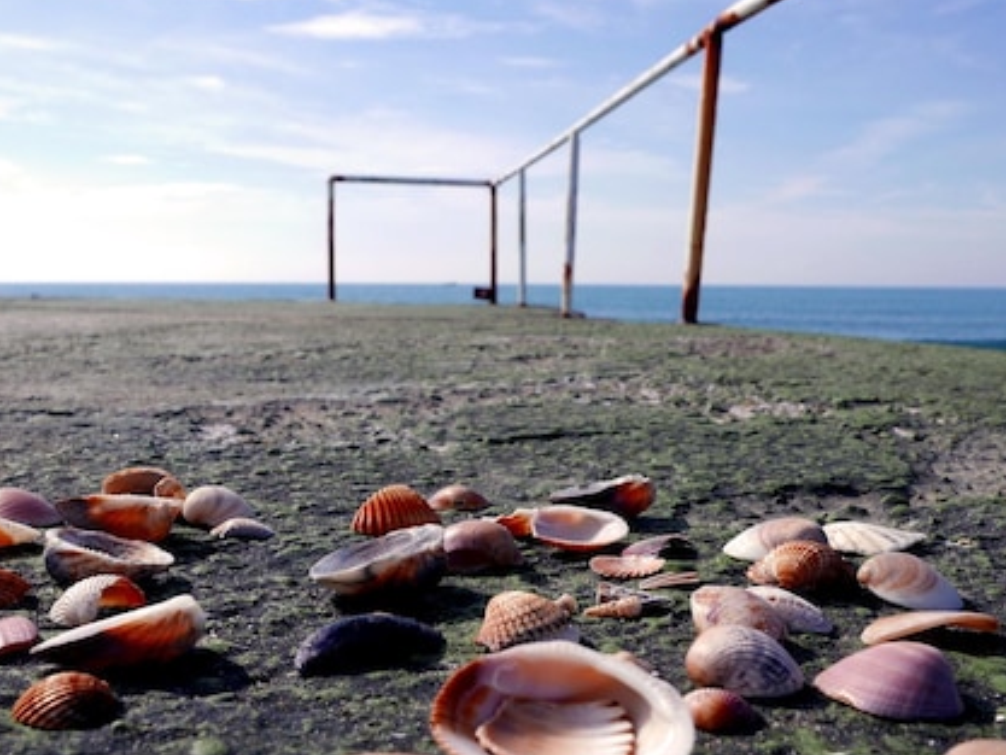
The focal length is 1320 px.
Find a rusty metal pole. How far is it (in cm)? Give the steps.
Pixel: (703, 182)
Opposite edges: (688, 322), (715, 30)
Apparent size = √((715 − 688)² + (322 − 30)²) = 293 px
Real size ≈ 98.0 cm
Distance from the camera = focal length × real size / apparent size = 1320 × 98.0 / 293 = 441.5 cm
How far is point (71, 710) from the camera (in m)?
0.842
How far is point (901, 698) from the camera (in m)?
0.862
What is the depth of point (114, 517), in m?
1.310
